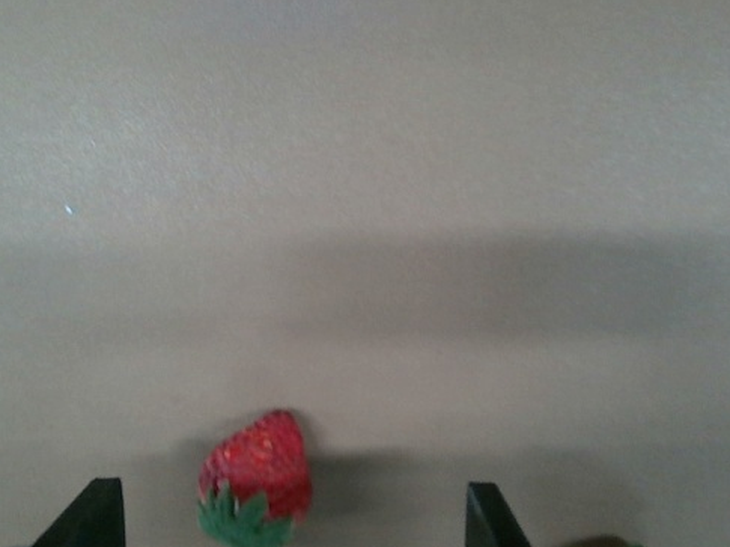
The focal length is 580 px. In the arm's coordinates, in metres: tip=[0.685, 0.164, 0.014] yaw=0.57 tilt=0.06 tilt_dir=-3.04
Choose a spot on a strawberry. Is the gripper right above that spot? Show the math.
Strawberry: pixel (255, 482)
Where the gripper would land: (301, 494)
Error right in the image ~ -0.012 m
Error up in the image ~ 0.007 m
Image right, in the arm's axes = (cos(yaw), sin(yaw)) = (cos(0.57), sin(0.57)) = (0.842, 0.540)
Image up, in the arm's axes = (-sin(yaw), cos(yaw)) = (-0.540, 0.842)
Move = error right * image right + error up * image up = -0.012 * (0.842, 0.540) + 0.007 * (-0.540, 0.842) = (-0.014, -0.001) m
Target = tip + move = (0.685, 0.164) + (-0.014, -0.001) = (0.671, 0.163) m
Distance to move = sqrt((-0.014)**2 + (-0.001)**2) = 0.014 m
Lined up (within 0.02 m)? 0.014 < 0.02, so yes
